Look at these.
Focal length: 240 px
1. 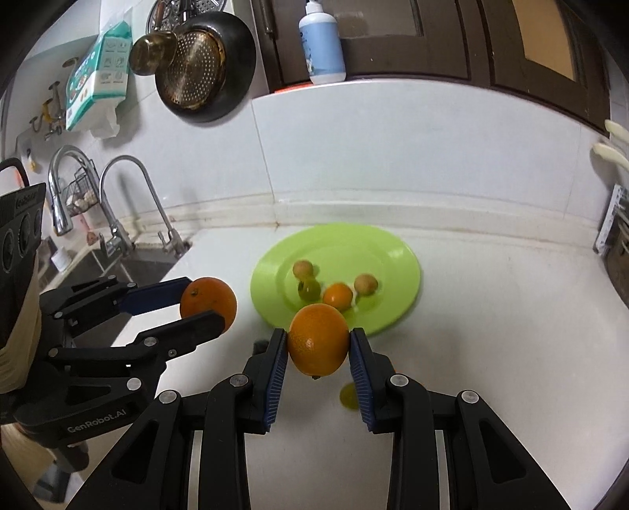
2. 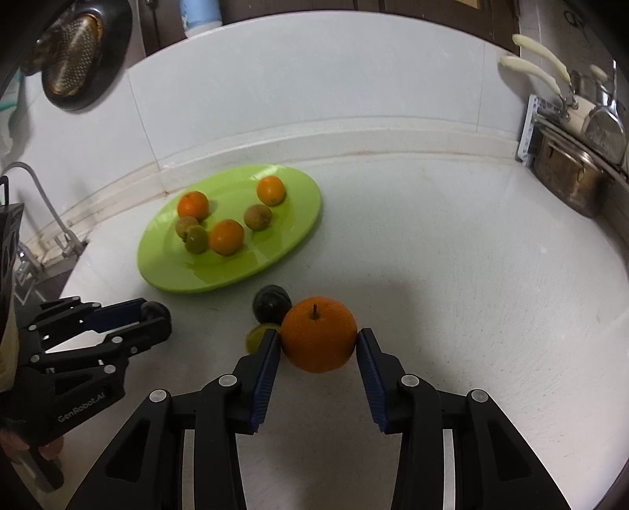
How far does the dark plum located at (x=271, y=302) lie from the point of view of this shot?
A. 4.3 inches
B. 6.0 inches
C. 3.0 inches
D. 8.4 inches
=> B.
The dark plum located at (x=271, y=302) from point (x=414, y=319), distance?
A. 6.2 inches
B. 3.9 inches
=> B.
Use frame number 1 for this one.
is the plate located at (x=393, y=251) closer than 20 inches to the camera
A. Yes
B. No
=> A.
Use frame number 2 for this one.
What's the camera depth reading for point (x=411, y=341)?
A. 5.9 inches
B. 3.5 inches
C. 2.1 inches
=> A.
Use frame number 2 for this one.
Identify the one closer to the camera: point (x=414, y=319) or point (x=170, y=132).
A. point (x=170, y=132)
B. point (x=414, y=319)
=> B.
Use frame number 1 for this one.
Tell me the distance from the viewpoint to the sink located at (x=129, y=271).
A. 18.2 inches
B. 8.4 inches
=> A.
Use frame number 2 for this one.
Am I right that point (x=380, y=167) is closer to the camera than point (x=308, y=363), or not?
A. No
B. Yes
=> A.
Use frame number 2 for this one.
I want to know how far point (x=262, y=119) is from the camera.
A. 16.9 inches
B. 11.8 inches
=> B.
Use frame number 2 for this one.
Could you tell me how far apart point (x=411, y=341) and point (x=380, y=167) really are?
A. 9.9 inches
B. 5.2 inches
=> A.
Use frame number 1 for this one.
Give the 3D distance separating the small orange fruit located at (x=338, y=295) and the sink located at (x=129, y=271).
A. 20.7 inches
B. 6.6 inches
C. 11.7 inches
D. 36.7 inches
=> A.
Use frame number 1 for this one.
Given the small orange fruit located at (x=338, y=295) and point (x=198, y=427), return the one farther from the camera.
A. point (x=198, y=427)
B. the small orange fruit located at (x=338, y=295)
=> B.
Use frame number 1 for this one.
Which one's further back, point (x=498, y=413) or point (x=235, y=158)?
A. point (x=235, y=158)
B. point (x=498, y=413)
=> A.
